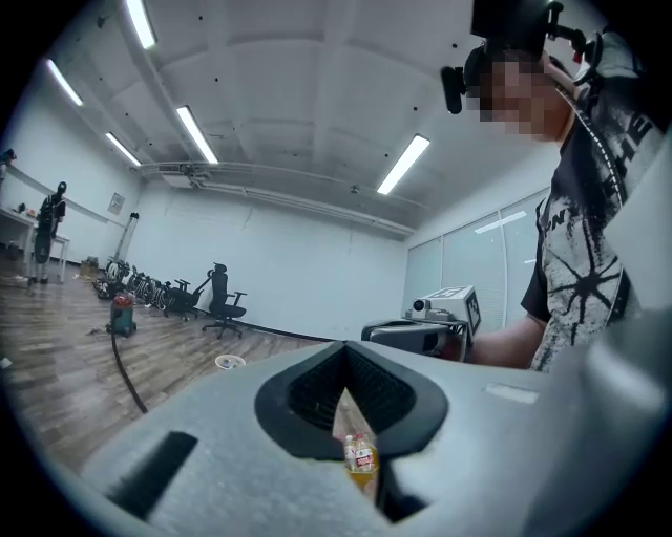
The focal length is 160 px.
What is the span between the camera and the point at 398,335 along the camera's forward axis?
0.15 metres

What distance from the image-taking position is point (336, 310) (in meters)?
3.20

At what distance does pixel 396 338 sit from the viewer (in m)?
0.15

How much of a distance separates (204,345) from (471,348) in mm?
2529

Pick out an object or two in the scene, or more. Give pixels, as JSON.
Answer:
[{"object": "vacuum cleaner", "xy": [124, 312]}]

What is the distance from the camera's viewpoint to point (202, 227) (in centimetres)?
285.2

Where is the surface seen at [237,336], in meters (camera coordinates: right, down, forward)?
(-1.676, 1.129, 2.227)

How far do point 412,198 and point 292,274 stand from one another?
10.326 feet

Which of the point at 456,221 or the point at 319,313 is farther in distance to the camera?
the point at 319,313

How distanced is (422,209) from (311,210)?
231.0cm

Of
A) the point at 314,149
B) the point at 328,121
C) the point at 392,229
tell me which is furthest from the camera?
the point at 392,229

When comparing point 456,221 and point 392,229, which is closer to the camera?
point 456,221

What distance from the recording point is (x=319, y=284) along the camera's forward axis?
10.547ft

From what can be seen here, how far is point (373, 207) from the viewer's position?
341.8 centimetres

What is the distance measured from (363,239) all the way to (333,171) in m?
1.65

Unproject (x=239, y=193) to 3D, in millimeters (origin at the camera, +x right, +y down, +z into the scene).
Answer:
(-2031, -1490, 2747)

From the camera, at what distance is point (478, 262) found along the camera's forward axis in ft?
5.53

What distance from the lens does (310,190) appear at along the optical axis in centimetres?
322.1
